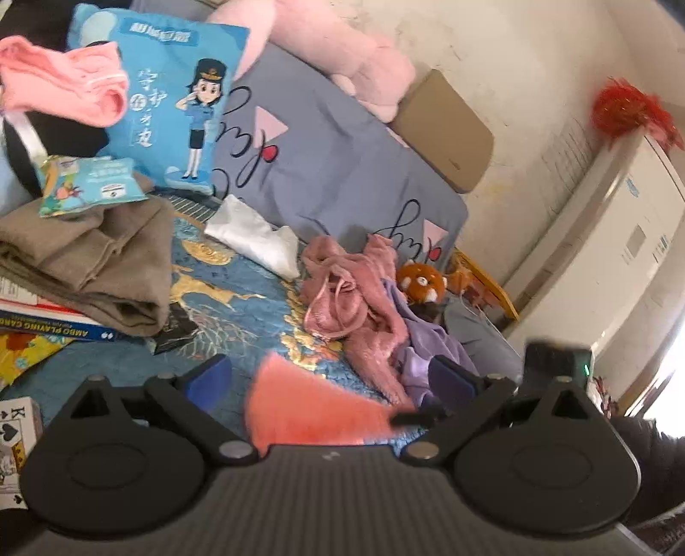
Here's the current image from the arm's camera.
Input: What's the depth to the point at column 196, row 178?
A: 63cm
B: 36cm
C: 110cm
D: 192cm
Output: A
Input: What's the depth to the point at column 221, row 87?
A: 56cm
B: 120cm
Output: A
Input: What's the depth to the point at column 460, row 143?
A: 91cm
B: 132cm
C: 191cm
D: 63cm
Output: A
Input: What's the depth to the point at column 398, row 187?
A: 88cm
B: 181cm
C: 21cm
D: 43cm
Output: A
Input: What's the depth to the point at column 440, row 319?
A: 89cm
B: 161cm
Output: A
